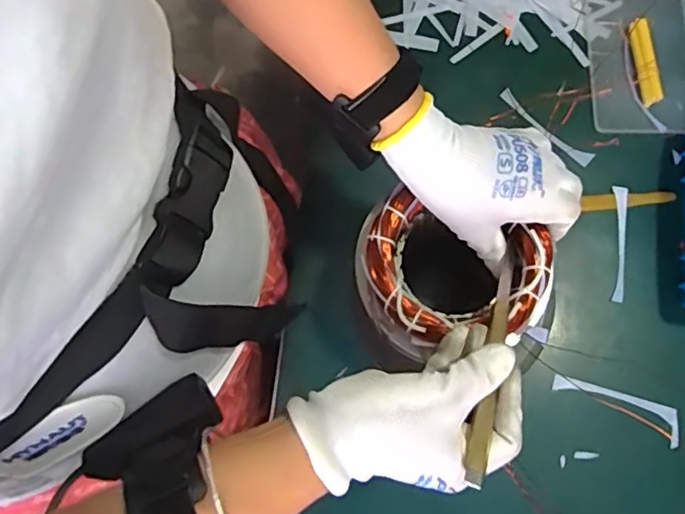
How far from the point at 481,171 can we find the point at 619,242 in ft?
0.91

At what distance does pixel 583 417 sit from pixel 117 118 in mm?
491

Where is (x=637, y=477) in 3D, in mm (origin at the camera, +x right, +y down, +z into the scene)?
(274, 204, 531)

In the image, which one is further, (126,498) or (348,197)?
(348,197)

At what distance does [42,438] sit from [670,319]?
1.742ft

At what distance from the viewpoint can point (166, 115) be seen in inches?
10.80

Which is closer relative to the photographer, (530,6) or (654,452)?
(654,452)

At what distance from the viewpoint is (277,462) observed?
0.32m

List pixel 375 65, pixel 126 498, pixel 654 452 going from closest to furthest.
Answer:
1. pixel 126 498
2. pixel 375 65
3. pixel 654 452

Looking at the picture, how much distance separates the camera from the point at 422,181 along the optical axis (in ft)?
1.28

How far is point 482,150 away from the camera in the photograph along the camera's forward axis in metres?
0.39

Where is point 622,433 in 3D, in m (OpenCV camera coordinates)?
(0.266, 0.167, 0.542)

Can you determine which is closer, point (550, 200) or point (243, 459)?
point (243, 459)

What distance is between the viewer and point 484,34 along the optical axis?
2.092 ft

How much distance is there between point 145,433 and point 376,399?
0.434 ft

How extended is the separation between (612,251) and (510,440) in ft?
1.03

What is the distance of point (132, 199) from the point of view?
0.26 meters

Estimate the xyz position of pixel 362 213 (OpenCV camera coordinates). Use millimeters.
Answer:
(23, -47, 612)

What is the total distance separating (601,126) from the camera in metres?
0.60

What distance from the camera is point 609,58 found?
2.017ft

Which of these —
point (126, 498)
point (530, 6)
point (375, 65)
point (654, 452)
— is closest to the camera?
point (126, 498)

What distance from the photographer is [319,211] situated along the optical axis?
2.025 ft

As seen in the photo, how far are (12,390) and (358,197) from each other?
41.0cm
